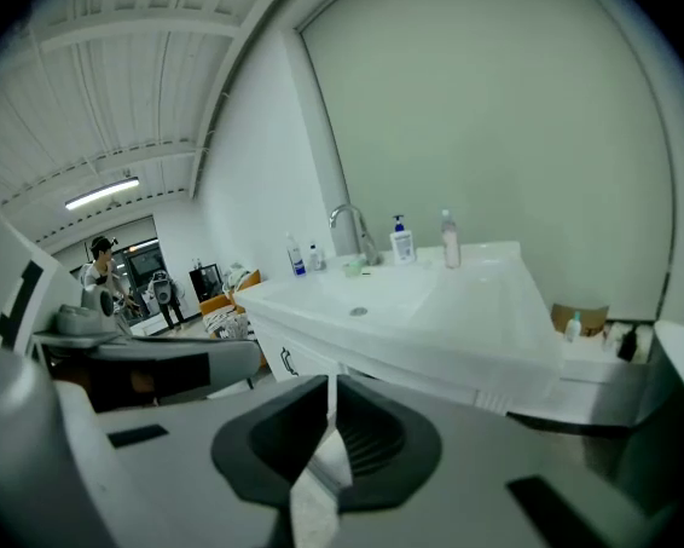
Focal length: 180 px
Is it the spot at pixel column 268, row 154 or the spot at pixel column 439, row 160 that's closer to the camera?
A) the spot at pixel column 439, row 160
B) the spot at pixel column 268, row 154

A

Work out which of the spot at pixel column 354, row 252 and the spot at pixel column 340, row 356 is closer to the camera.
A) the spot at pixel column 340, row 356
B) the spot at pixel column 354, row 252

A

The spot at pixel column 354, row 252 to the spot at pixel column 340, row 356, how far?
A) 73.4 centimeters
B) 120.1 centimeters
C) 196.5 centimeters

A

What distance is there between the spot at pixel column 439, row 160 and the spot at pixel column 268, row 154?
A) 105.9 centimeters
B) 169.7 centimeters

A

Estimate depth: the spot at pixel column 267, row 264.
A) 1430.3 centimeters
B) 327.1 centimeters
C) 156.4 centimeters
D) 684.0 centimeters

C

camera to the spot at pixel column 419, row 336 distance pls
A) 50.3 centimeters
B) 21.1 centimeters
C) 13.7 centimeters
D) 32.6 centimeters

B

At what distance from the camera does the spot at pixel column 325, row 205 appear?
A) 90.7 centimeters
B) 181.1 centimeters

A

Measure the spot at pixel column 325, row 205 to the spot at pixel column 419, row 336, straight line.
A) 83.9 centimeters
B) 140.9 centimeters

A

